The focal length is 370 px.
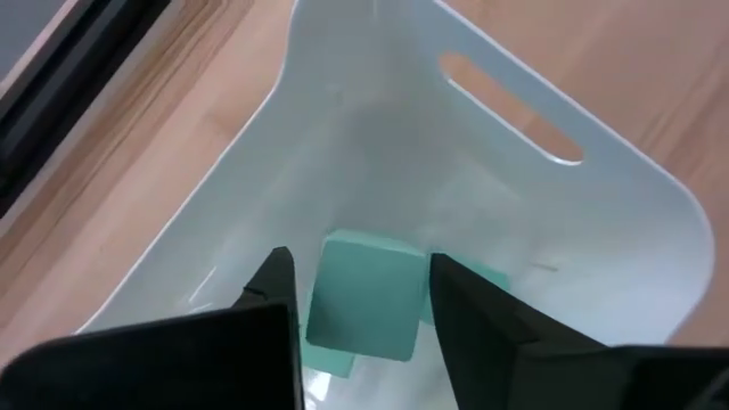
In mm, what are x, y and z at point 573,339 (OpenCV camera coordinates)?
(36, 23, 63)

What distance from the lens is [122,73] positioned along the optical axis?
0.185 meters

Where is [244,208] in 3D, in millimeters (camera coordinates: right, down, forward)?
(-60, 0, 179)

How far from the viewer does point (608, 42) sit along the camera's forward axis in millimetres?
176

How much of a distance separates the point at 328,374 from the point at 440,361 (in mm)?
53

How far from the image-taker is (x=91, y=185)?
0.183 m

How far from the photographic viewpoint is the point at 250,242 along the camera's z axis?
179 mm

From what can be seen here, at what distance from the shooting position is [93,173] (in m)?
0.183

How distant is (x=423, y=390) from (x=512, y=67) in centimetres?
14.4

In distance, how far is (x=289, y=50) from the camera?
11.5cm

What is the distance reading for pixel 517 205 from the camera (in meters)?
0.175

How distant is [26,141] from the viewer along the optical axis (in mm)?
173

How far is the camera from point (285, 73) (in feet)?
0.401

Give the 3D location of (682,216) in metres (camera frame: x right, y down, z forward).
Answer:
(0.087, 0.002, 0.100)

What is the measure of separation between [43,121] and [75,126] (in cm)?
1.3

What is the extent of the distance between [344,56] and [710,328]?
215mm

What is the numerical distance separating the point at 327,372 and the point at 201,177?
0.112 metres

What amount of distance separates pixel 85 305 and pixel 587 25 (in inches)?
11.08
